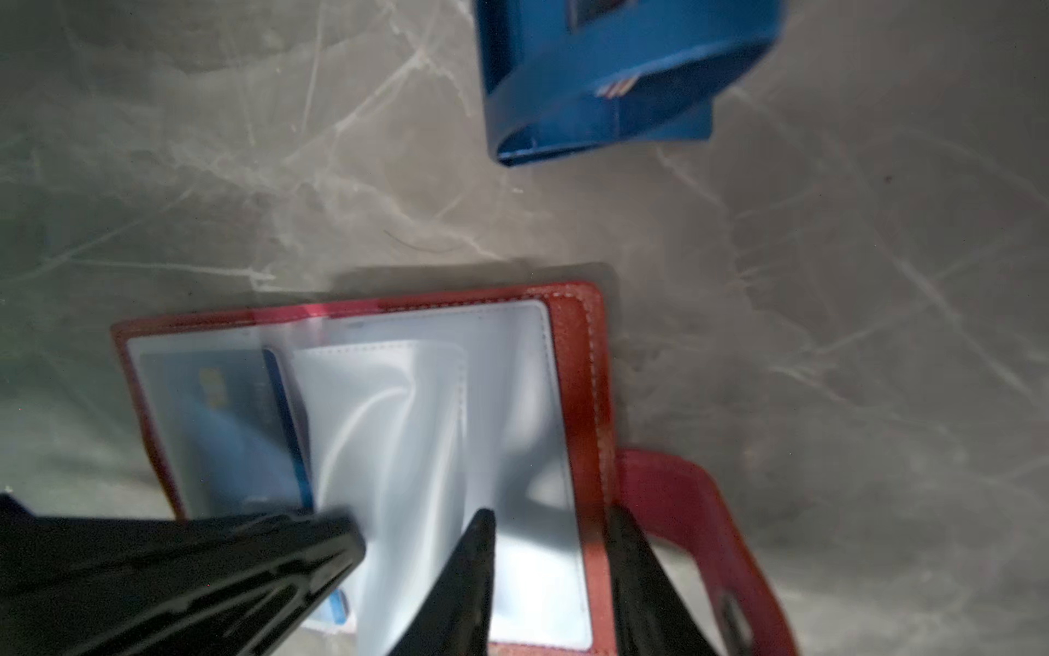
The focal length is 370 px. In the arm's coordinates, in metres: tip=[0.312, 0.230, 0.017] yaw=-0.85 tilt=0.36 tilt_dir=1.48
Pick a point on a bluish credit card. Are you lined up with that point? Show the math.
Bluish credit card: pixel (239, 433)
Where the gripper would land: (542, 521)
Offset right in the image ~ -0.102 m
Offset up in the image ~ 0.011 m
Image right, in the arm's axes = (cos(yaw), sin(yaw)) = (cos(-0.85), sin(-0.85)) = (0.660, -0.751)
Image up, in the arm's axes = (-sin(yaw), cos(yaw)) = (0.751, 0.660)
Move = offset right * image right + offset up * image up = -0.102 * (0.660, -0.751) + 0.011 * (0.751, 0.660) = (-0.059, 0.084) m
Target = tip + move = (0.312, 0.230) + (-0.059, 0.084) = (0.253, 0.314) m
Distance to move = sqrt((-0.059)**2 + 0.084**2) = 0.103 m
Lined up (within 0.02 m)? 0.103 >= 0.02, so no
